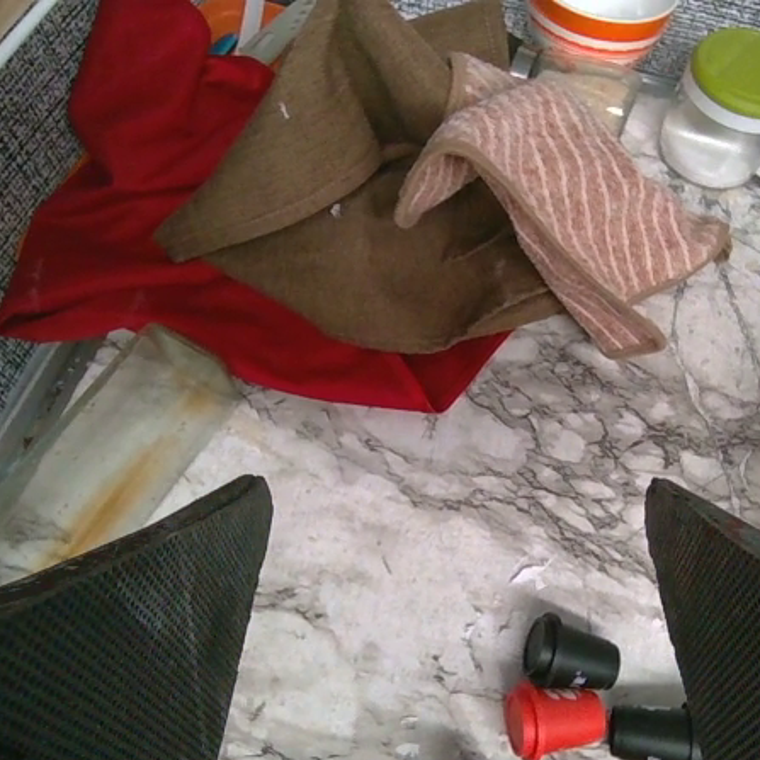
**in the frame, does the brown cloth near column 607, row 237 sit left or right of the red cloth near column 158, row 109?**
Right.

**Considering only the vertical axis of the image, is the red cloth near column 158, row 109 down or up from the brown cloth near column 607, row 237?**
Up.

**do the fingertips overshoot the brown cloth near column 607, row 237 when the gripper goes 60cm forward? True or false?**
True.

